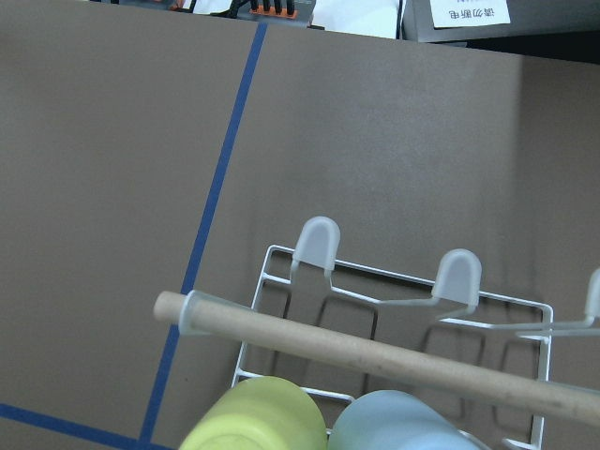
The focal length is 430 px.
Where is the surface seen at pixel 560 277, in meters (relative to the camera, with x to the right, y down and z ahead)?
(0.210, 0.043, 0.350)

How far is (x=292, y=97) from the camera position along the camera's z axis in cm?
41.1

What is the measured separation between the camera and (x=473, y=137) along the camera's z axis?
1.268ft

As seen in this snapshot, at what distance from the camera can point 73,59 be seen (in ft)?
1.45

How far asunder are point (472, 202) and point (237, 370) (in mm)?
241

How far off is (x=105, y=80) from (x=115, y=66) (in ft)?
0.06

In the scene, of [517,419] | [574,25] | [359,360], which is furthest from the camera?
[574,25]

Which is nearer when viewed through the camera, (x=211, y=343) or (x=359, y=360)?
(x=359, y=360)

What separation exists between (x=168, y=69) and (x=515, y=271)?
0.37 metres

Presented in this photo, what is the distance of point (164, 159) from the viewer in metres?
0.41

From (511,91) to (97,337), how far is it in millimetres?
425

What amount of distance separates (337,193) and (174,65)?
210 mm

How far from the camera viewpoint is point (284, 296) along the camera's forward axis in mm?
361

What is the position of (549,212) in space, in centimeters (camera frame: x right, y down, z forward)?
(20.9, -1.0, 36.4)

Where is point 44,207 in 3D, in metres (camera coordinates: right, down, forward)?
(-0.238, -0.015, 0.402)

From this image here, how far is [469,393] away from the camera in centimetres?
17.3

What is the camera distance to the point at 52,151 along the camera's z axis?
0.42 meters

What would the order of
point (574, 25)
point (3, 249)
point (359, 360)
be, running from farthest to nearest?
1. point (574, 25)
2. point (3, 249)
3. point (359, 360)

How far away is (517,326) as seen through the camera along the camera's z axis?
33.7cm

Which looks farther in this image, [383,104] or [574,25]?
[574,25]

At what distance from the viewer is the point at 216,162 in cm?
40.0

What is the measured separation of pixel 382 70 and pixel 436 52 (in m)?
0.05

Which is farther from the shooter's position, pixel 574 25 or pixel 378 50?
pixel 574 25
